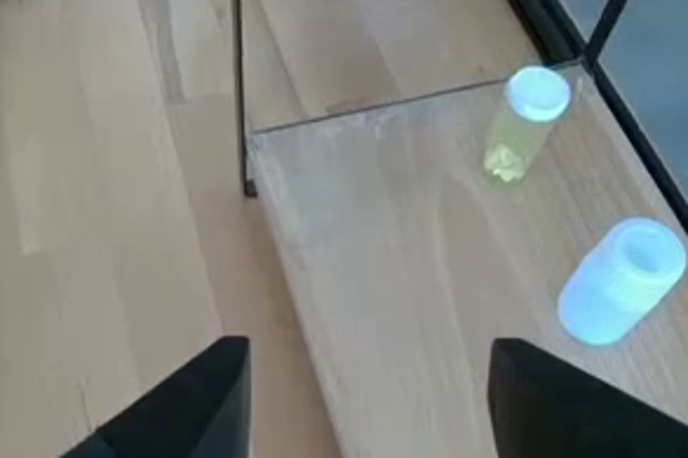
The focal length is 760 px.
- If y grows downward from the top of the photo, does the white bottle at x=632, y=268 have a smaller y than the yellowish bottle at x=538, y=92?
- no
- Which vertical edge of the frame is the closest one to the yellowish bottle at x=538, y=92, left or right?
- right
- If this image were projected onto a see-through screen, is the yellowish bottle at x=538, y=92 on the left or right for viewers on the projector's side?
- right
